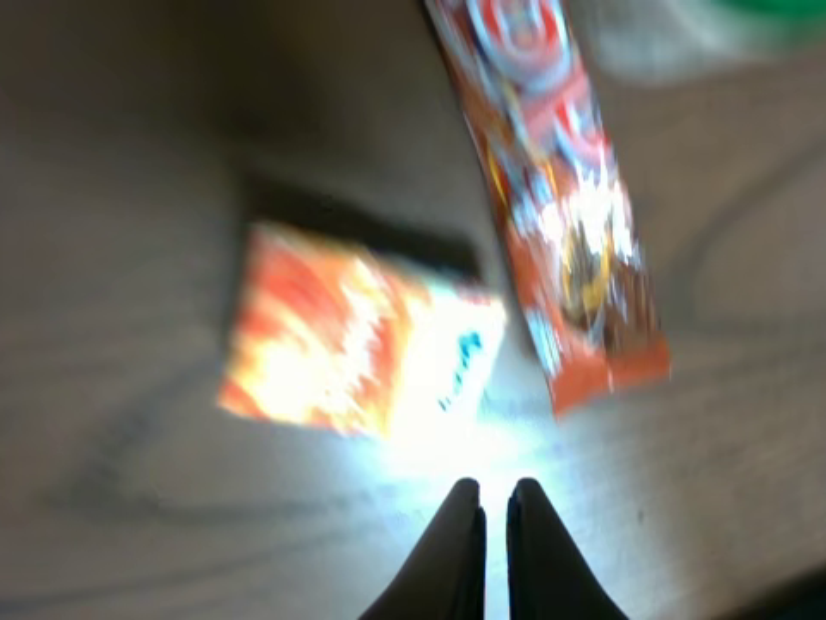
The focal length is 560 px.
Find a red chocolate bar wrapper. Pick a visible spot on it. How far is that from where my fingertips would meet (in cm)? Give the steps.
Where the fingertips would meet: pixel (489, 508), depth ≈ 9.5 cm
Red chocolate bar wrapper: pixel (511, 50), depth ≈ 15.2 cm
Forward = object depth - fingertip depth = 15.2 - 9.5 = 5.7 cm
Right of the fingertips ≈ 0.5 cm
Down from the fingertips ≈ -10.4 cm
Straight-line distance = √(forward² + right² + down²) = √(5.7² + 0.5² + (-10.4)²) = 11.9 cm
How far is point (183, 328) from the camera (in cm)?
17.3
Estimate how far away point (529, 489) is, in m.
0.09
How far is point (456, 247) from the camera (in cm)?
18.7
